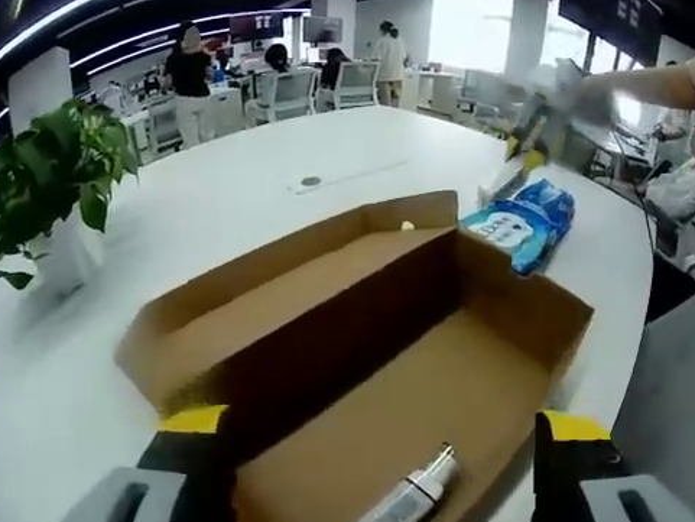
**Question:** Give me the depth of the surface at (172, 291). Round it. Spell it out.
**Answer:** Twenty-eight centimetres.

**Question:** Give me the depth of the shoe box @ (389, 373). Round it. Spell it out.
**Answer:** Twenty-five centimetres.

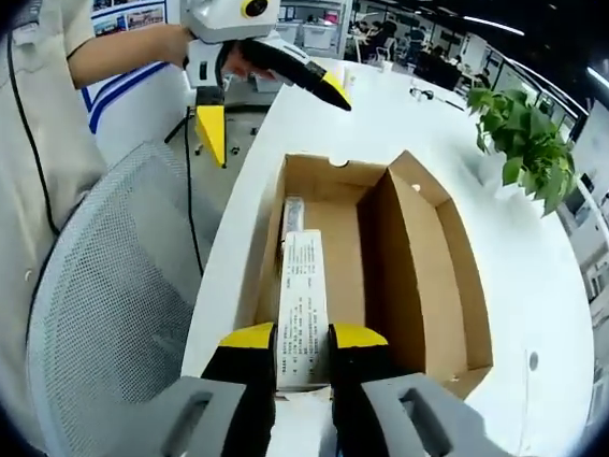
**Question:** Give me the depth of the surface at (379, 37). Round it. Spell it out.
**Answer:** Three hundred fifty-five centimetres.

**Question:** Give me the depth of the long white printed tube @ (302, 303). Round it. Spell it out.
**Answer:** Thirteen centimetres.

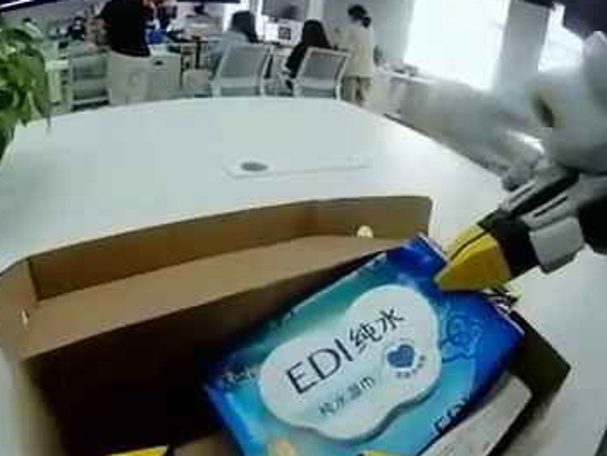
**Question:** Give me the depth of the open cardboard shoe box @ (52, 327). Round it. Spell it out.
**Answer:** Sixteen centimetres.

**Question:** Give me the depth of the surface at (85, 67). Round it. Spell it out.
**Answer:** Two hundred thirty-three centimetres.

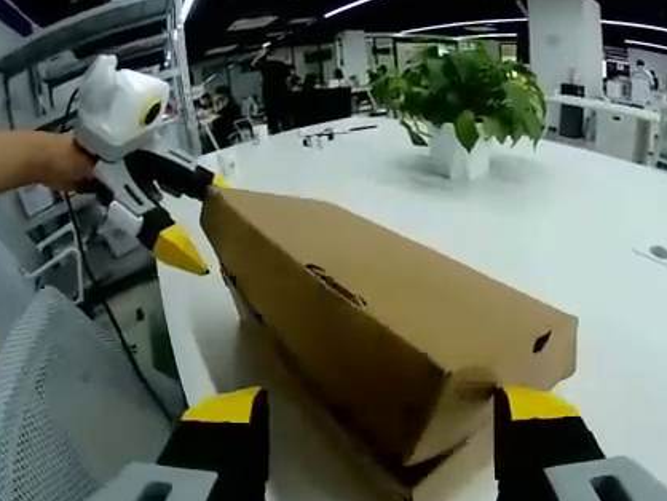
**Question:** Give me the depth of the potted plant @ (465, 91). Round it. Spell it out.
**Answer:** Fifty-five centimetres.

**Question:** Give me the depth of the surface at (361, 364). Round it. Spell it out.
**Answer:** Twelve centimetres.

